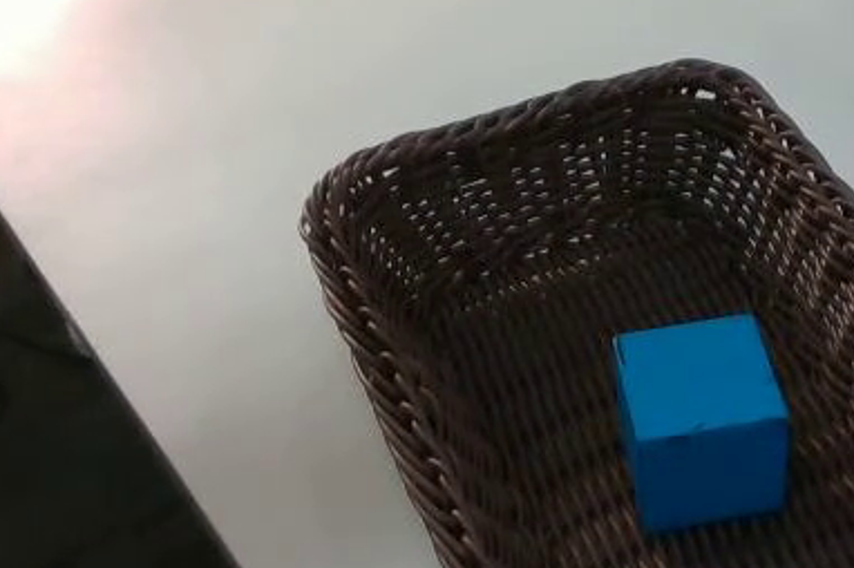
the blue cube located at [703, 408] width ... 5 cm
